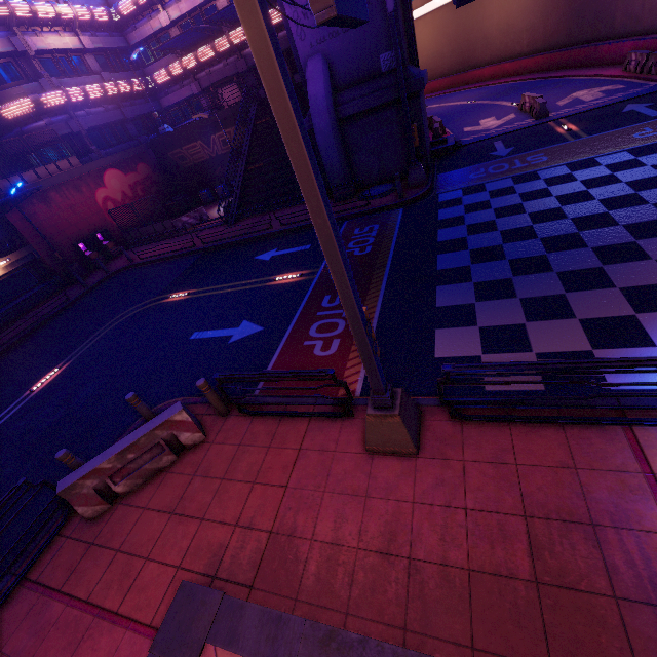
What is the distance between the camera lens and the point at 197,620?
4402 millimetres

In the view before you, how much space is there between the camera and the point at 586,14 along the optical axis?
23.8m

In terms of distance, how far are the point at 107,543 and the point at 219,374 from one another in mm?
3445

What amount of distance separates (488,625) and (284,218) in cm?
1797

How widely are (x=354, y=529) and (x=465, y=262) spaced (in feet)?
25.1

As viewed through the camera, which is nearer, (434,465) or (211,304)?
(434,465)

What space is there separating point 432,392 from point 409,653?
3774 mm

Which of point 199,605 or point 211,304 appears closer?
point 199,605

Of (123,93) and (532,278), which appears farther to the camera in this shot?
(123,93)

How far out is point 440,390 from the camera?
515 centimetres

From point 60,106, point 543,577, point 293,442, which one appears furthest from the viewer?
point 60,106

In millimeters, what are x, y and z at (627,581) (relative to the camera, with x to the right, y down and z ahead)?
(3151, 2664, 3459)

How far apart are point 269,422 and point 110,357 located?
28.1 ft

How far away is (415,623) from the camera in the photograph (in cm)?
373

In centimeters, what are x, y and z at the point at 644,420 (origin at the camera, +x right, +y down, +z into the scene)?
(435, 127, 452)

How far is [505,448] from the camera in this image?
4910 millimetres

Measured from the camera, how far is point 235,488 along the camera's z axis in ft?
19.2

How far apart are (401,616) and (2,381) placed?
17258 millimetres

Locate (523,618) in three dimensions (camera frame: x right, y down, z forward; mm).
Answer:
(2068, 3083, 3492)

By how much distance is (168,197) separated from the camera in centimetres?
3072

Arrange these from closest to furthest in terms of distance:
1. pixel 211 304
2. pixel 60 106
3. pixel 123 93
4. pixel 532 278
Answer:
1. pixel 532 278
2. pixel 211 304
3. pixel 60 106
4. pixel 123 93

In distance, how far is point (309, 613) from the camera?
411cm

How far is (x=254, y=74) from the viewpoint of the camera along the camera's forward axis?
2762cm
